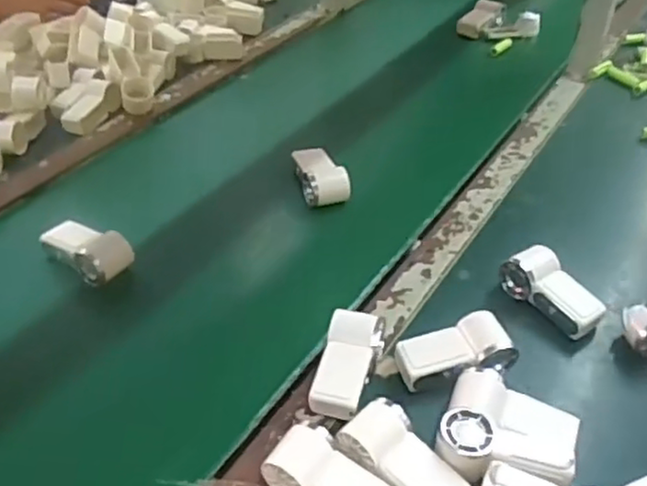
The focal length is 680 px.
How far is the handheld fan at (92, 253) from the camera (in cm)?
67.2
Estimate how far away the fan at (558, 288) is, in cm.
62.6
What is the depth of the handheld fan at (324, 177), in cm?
76.9
